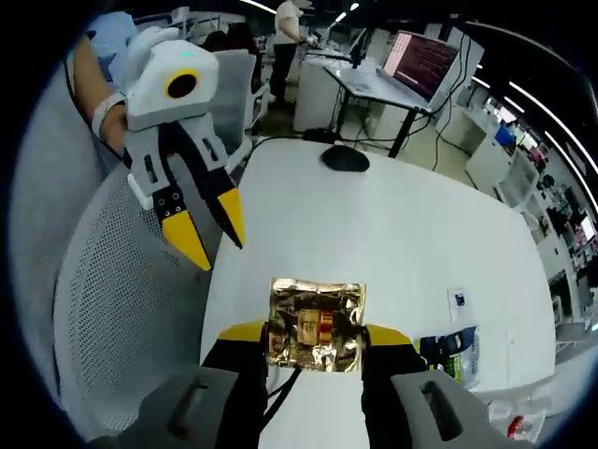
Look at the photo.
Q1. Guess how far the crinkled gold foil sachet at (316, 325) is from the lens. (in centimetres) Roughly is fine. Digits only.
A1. 11

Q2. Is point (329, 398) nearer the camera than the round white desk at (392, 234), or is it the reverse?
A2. point (329, 398)

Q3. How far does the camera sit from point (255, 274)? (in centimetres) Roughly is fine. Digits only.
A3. 24

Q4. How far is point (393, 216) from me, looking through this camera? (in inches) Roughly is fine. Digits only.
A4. 13

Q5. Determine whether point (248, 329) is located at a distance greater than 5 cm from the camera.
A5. Yep

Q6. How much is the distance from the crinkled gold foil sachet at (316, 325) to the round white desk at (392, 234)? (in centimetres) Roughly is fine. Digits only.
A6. 24

